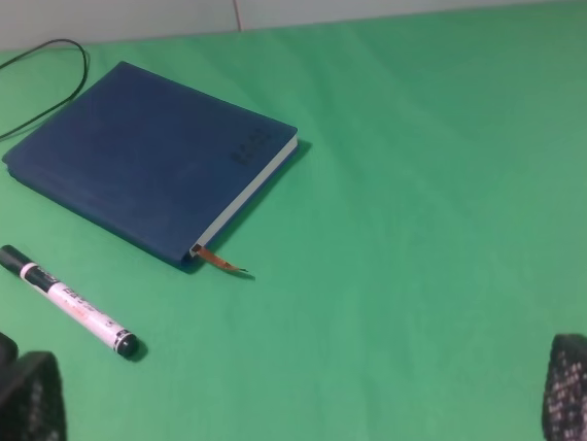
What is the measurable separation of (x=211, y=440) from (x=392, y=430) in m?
0.106

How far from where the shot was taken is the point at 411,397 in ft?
1.243

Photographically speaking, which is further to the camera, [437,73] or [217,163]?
[437,73]

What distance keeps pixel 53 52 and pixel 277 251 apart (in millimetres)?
382

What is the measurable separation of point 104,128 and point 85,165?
0.047 metres

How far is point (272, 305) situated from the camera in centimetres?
43.0

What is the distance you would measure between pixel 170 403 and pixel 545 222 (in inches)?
11.33

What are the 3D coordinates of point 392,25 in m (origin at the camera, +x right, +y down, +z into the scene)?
(0.101, -0.199, 0.641)

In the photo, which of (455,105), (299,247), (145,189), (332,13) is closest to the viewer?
(299,247)

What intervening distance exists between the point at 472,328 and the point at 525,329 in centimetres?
3.2

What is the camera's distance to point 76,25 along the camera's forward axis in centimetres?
65.4

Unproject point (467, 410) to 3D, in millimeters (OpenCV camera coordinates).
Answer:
(101, 110, 371)

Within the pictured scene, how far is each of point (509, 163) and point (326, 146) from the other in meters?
0.146

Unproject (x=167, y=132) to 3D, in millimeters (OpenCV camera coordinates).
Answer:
(-109, -76, 537)

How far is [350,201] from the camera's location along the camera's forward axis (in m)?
0.487

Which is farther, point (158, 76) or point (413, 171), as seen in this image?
point (158, 76)

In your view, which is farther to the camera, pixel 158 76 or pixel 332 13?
pixel 332 13

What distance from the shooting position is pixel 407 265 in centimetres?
44.2

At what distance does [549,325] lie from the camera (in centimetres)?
40.3

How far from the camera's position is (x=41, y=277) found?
448 millimetres

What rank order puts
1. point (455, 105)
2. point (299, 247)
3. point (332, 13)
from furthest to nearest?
point (332, 13) > point (455, 105) > point (299, 247)

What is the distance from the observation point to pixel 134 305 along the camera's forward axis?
17.38 inches

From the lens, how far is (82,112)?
569 millimetres
